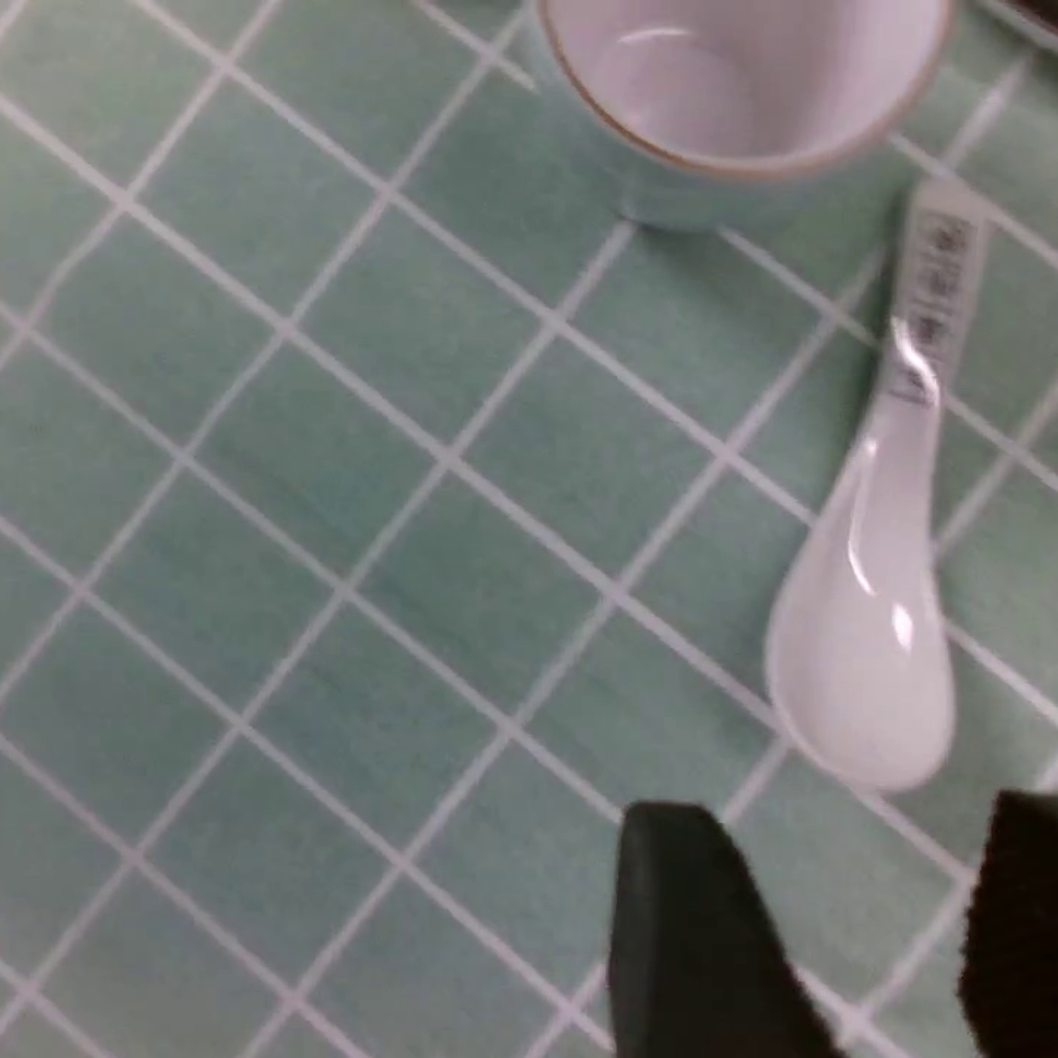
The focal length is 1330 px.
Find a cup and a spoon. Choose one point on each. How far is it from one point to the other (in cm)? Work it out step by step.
Cup: pixel (723, 100), depth: about 30.9 cm
Spoon: pixel (860, 685), depth: about 28.2 cm
Gap across the image: about 13.4 cm
Depth gap = 30.9 - 28.2 = 2.7 cm
Distance = sqrt(gap across the image^2 + depth gap^2) = sqrt(13.4^2 + 2.7^2) = 13.7 cm
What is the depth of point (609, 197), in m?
0.306
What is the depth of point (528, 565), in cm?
30.6
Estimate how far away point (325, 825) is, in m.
0.307
